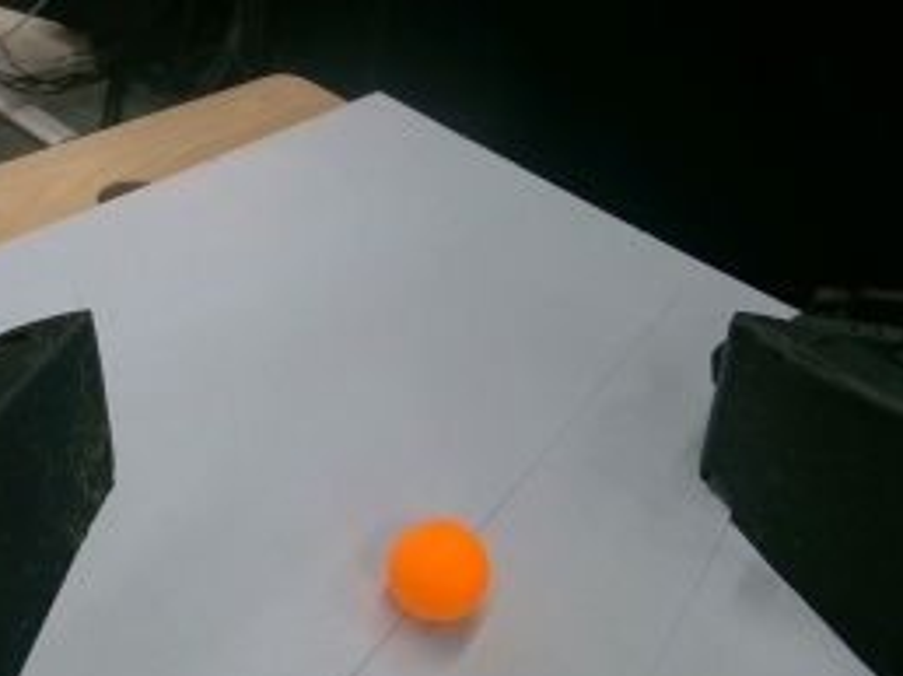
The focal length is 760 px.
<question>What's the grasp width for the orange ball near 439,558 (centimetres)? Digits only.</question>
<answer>3.7</answer>
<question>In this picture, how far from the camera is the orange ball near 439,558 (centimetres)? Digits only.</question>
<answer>28.6</answer>
